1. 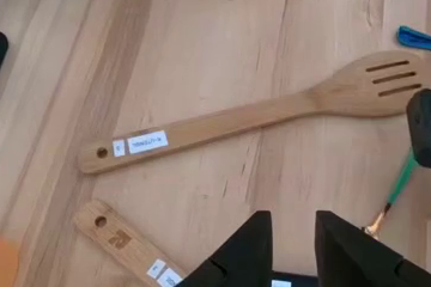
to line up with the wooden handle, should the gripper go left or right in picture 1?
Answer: Left.
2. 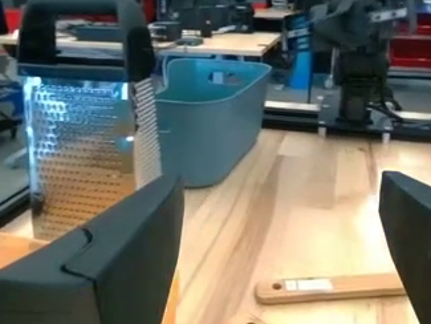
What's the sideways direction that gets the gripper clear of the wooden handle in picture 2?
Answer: Left.
